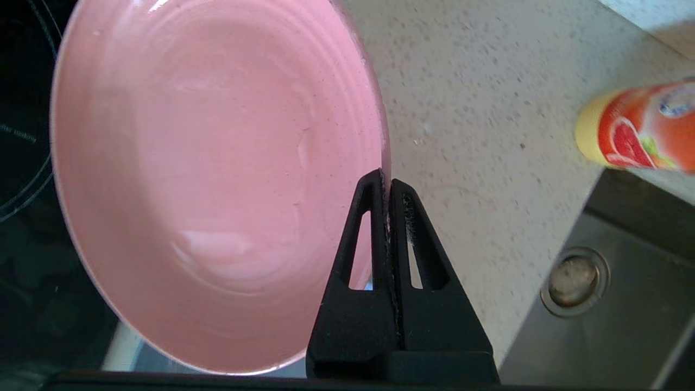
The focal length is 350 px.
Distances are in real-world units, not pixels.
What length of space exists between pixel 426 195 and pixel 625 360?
606mm

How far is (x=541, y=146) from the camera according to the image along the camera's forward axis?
9.98 inches

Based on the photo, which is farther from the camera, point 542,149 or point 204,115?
point 542,149

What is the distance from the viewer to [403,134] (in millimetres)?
236

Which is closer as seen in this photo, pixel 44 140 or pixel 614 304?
pixel 44 140

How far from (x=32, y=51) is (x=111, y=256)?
13.8 centimetres

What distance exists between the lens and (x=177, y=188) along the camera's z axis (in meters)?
0.194

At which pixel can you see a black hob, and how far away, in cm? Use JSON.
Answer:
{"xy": [21, 136], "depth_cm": 20.7}

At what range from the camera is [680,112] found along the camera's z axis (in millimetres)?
195

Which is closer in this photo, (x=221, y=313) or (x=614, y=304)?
(x=221, y=313)

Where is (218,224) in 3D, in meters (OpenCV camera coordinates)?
(-0.071, 0.013, 0.193)

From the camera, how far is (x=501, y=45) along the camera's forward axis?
0.770ft

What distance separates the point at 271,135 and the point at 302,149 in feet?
0.061

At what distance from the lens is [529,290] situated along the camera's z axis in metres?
0.276

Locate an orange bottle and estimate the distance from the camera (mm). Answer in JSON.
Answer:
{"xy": [641, 130], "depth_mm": 214}

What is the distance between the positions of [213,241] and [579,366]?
0.652 m

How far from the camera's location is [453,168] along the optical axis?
0.246 m

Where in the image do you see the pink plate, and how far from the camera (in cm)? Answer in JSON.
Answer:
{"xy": [211, 184], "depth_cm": 19.1}

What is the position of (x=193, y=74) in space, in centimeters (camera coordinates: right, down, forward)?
(-7.9, -6.5, 18.1)

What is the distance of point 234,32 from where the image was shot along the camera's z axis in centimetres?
16.9
